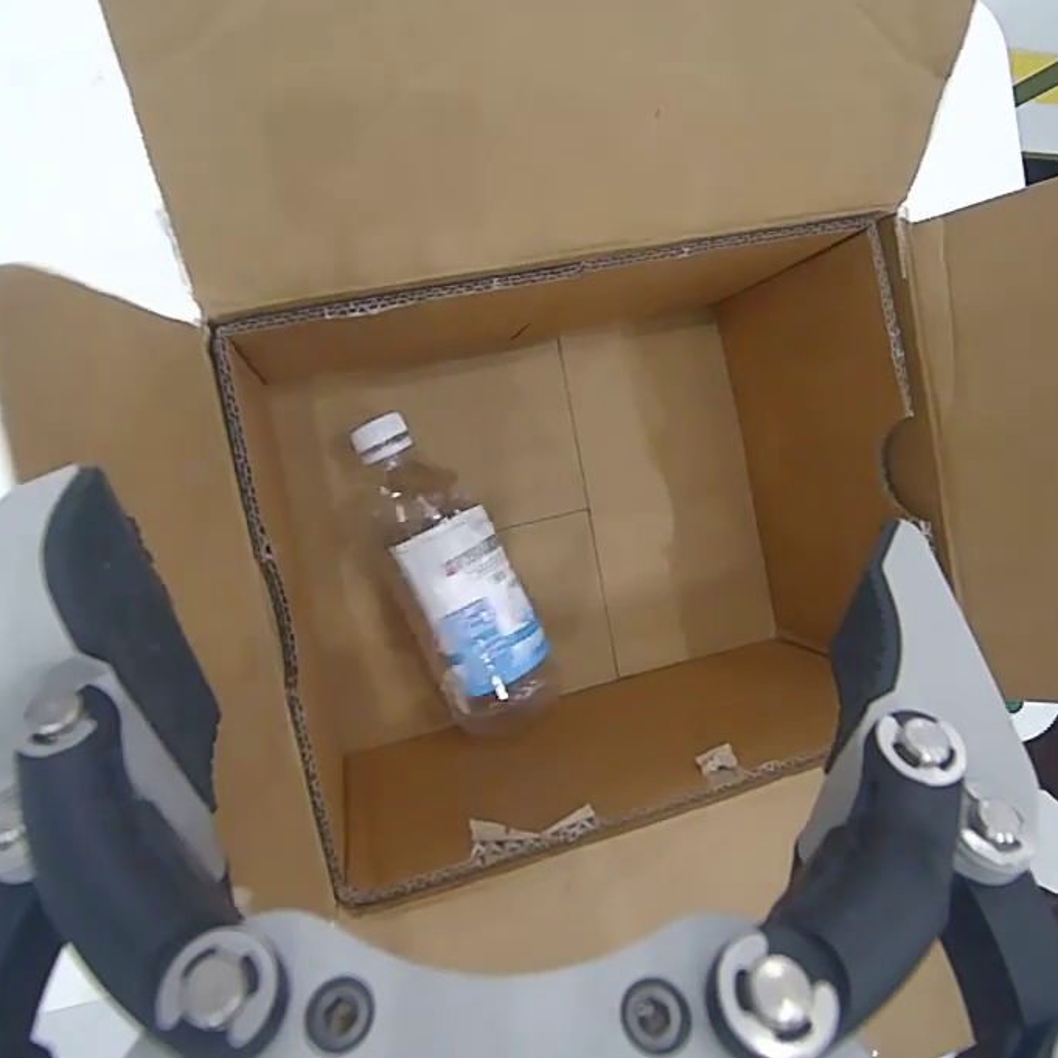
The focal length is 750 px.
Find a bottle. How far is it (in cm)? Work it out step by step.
Position in the image: (466, 606)
Edge pixels: (381, 417), (519, 719)
Size in the image = √((519 − 381)² + (719 − 417)²) = 332 px
Real size ≈ 18.2 cm
Distance = focal length × real size ÷ size in the image = 750 × 18.2 ÷ 332 = 41.1 cm
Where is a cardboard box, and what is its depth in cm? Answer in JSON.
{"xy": [556, 179], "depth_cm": 27.9}
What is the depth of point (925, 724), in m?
0.081
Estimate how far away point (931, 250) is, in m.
0.339
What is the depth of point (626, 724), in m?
0.417
